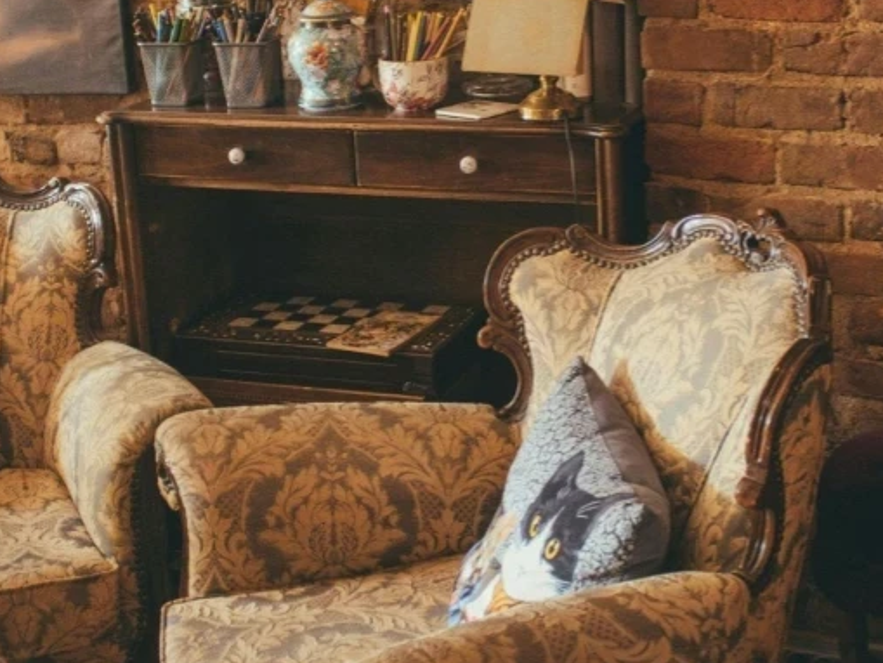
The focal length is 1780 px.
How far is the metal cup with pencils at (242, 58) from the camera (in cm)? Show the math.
Edge pixels: (246, 13), (246, 110)
Actual size ≈ 17.5 cm
Size in the image = 110 − 13 = 97 px
Distance from the camera = focal length × actual size ÷ size in the image = 1780 × 17.5 ÷ 97 = 321.1 cm
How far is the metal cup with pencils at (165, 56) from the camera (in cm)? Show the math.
Edge pixels: (169, 6), (169, 108)
Actual size ≈ 18.8 cm
Size in the image = 108 − 6 = 102 px
Distance from the camera = focal length × actual size ÷ size in the image = 1780 × 18.8 ÷ 102 = 328.1 cm
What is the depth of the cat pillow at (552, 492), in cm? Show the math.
Edge pixels: (582, 359), (454, 624)
Actual size ≈ 36.7 cm
Size in the image = √((582 − 454)² + (624 − 359)²) = 294 px
Distance from the camera = focal length × actual size ÷ size in the image = 1780 × 36.7 ÷ 294 = 222.2 cm
